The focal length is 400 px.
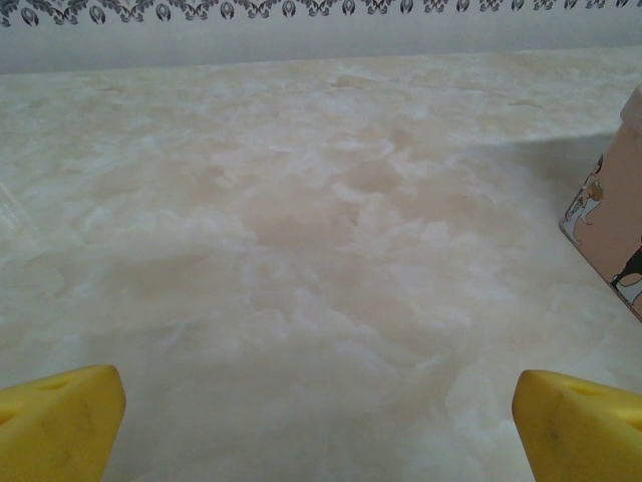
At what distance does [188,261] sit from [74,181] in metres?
0.12

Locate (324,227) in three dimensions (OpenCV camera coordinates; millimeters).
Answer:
(6, -10, 235)

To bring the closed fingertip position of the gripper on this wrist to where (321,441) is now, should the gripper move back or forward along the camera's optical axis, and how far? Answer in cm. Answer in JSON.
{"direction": "forward", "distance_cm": 5.9}

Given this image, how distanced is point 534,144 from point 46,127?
1.252ft

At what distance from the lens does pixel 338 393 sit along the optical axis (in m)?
0.17

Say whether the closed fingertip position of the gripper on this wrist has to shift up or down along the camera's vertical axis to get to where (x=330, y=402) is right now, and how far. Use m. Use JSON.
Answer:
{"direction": "down", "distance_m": 0.031}

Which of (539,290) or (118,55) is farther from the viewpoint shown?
(118,55)

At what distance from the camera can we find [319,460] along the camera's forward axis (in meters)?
0.15

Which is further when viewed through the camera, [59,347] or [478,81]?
[478,81]

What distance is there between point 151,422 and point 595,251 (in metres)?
0.23

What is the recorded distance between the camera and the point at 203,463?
0.482 ft

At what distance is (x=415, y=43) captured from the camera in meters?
0.42

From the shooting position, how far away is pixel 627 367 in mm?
175

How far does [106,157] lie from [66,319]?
0.458 ft

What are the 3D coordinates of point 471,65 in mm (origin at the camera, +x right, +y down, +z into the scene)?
(160, -181, 397)

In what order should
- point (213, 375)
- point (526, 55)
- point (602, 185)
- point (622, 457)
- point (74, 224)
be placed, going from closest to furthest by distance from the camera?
point (622, 457), point (213, 375), point (602, 185), point (74, 224), point (526, 55)

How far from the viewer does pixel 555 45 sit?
0.44m

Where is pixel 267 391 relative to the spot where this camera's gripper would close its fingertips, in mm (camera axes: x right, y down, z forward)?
(-21, 28, 73)

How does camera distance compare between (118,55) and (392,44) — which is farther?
(392,44)

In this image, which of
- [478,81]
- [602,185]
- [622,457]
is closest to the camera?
[622,457]

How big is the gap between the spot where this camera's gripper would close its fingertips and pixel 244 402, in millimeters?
82

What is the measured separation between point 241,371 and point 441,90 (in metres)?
0.31

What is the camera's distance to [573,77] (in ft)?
1.25

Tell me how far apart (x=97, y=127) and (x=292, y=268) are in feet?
0.70

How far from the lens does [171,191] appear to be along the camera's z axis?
10.08 inches

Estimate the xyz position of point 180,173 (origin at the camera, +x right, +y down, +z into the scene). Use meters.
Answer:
(-0.092, -0.049, 0.270)

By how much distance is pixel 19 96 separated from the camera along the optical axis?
34.3 cm
